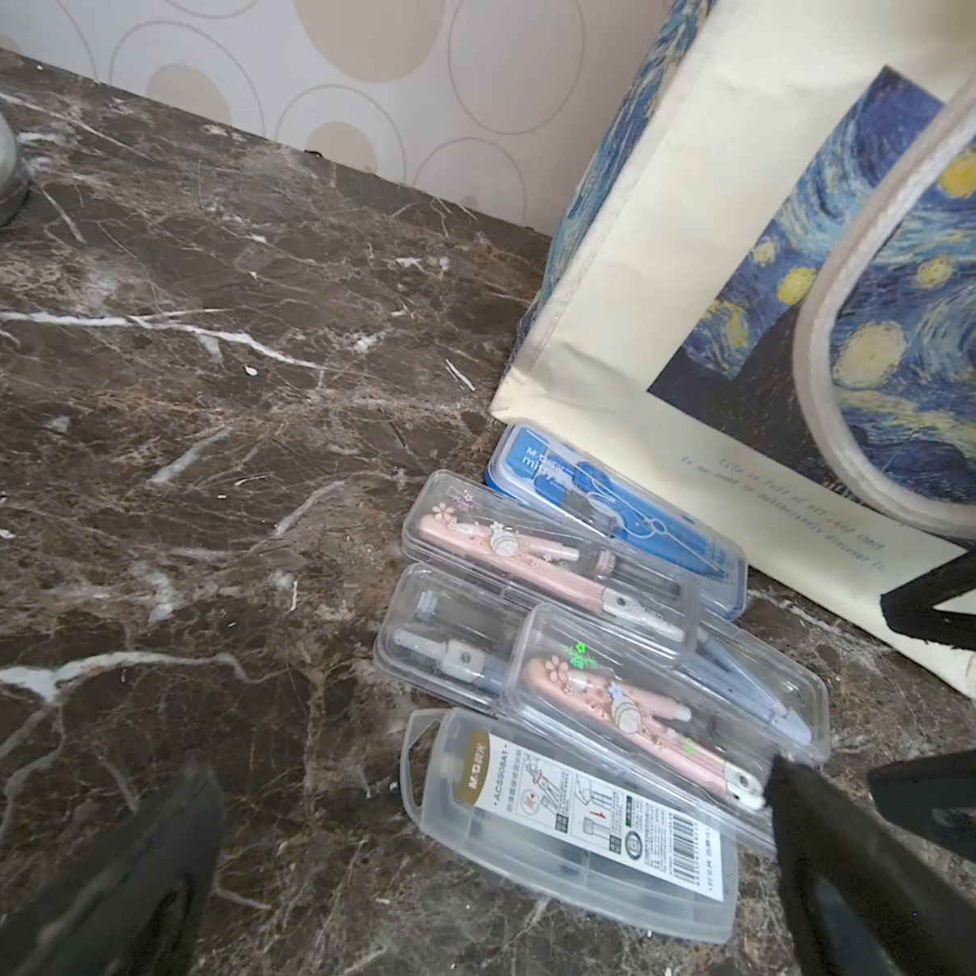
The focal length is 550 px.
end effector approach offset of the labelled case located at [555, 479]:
0.204 meters
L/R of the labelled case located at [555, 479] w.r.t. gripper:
Right
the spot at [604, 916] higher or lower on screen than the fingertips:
Lower
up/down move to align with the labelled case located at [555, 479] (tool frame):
0.043 meters down
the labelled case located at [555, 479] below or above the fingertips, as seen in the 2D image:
Above
